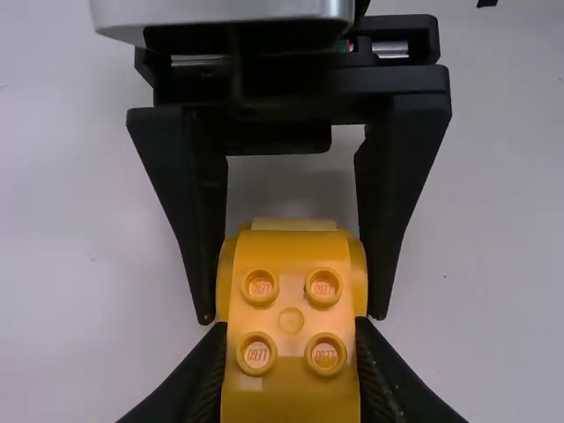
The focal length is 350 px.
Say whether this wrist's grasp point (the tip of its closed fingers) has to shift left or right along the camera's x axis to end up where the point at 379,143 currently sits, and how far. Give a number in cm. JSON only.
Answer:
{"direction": "right", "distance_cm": 3.0}

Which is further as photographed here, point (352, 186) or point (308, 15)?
point (352, 186)

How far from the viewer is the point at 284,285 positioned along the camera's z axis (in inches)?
3.51

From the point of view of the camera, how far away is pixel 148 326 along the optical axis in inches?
5.66

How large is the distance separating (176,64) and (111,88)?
15.2 centimetres

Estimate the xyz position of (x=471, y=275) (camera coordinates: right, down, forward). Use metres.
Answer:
(0.083, 0.028, 0.156)

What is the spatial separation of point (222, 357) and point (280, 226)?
0.05m

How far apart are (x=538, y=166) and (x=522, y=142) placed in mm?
18

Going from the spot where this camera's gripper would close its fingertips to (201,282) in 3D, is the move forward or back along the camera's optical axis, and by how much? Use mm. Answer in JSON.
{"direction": "forward", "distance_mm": 26}

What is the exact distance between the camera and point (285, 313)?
3.38 inches

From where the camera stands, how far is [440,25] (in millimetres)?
267

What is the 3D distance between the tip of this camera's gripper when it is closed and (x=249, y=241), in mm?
29

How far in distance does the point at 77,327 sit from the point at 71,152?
0.344 ft

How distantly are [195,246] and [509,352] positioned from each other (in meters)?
0.13

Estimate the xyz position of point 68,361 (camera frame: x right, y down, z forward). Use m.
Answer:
(-0.089, 0.059, 0.136)

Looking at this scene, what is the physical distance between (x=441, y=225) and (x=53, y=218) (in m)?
0.19

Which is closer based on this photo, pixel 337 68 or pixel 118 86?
pixel 337 68

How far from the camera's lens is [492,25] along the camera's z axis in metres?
0.27

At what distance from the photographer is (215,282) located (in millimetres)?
124

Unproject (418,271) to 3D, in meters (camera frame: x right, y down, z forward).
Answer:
(0.059, 0.026, 0.157)

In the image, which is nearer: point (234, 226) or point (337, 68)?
point (337, 68)

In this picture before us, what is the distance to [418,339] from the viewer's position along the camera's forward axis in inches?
5.56

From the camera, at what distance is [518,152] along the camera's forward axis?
0.643 ft

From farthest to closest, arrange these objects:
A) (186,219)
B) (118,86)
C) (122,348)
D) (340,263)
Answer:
(118,86), (122,348), (186,219), (340,263)

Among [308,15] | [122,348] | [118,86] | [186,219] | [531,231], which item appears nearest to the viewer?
[308,15]

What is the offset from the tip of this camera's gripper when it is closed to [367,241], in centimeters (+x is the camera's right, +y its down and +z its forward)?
(2.8, -2.5, 3.2)

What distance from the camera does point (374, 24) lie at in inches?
4.28
